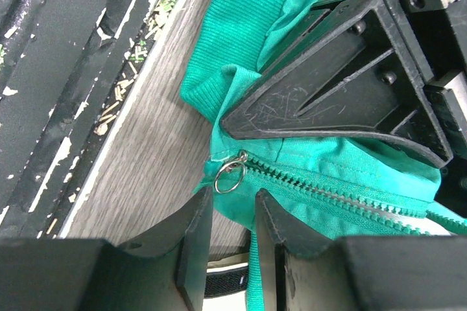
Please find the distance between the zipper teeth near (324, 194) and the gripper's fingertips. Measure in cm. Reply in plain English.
The straight-line distance between the gripper tips and the zipper teeth near (324, 194) is 4.7 cm.
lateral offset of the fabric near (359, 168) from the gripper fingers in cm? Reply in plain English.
I need to move sideways to line up with the fabric near (359, 168), and the move is 6.3 cm right.
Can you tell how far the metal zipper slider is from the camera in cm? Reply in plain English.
The camera is separated from the metal zipper slider by 15.0 cm.
